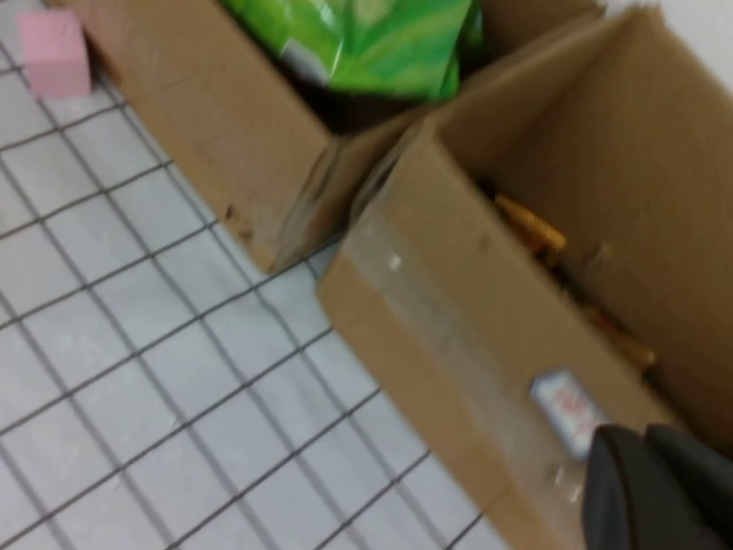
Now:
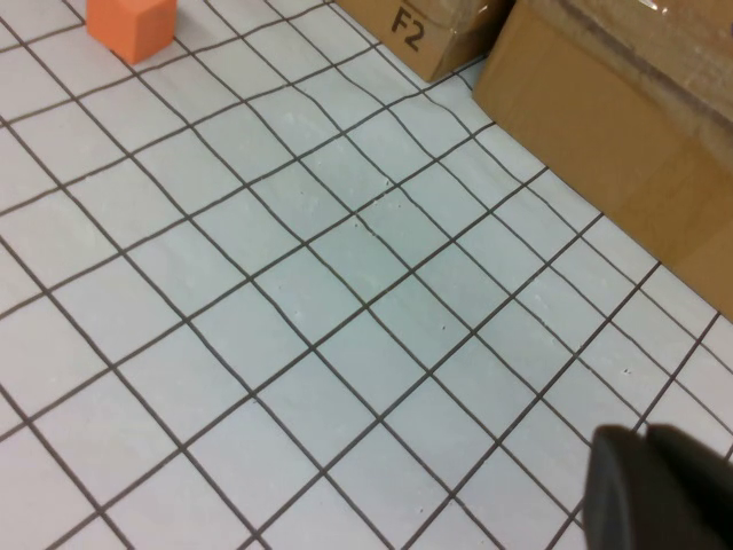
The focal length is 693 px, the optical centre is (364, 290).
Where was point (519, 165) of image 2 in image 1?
[348, 387]
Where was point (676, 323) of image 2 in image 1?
out of view
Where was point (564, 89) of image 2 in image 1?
[387, 336]
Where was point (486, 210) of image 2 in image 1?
[290, 451]
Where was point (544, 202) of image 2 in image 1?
[364, 438]
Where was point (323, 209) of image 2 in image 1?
[81, 467]
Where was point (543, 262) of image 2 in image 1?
[339, 523]
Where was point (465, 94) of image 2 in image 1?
[308, 288]
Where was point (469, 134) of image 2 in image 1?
[295, 347]
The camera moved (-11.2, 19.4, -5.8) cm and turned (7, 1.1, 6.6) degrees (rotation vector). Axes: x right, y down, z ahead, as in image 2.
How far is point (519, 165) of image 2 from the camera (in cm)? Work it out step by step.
Match in image 1: (348, 387)
Lens distortion: small
With the camera's turn undone = (348, 387) rotated by (-7, -1.1, -6.6) degrees = (351, 477)
Shift in y = 477 − 165 = 312 px
Pixels from centre = 477 − 290 = 187 px
Depth = (focal length × move down − pixels from centre × move ahead) / shift = (693 × 19.4 − 187 × (-5.8)) / 312 = (13444.2 − (-1084.6)) / 312 = 14528.8 / 312 = 46.6 cm
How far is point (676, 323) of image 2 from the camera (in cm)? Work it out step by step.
Match in image 1: out of view, so can't triangulate
Depth by eye ≈ 43.3 cm
